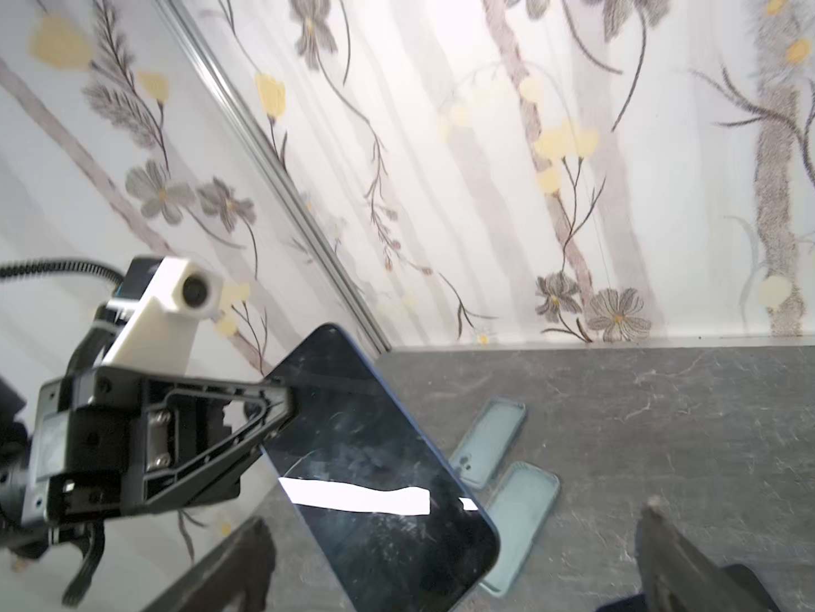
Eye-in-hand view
<question>How broad is the phone at pixel x=401, y=527, in meters?</question>
<answer>0.073m</answer>
<question>Could you tell me how long the phone at pixel x=401, y=527 is in the real world, in meters?</question>
<answer>0.146m</answer>
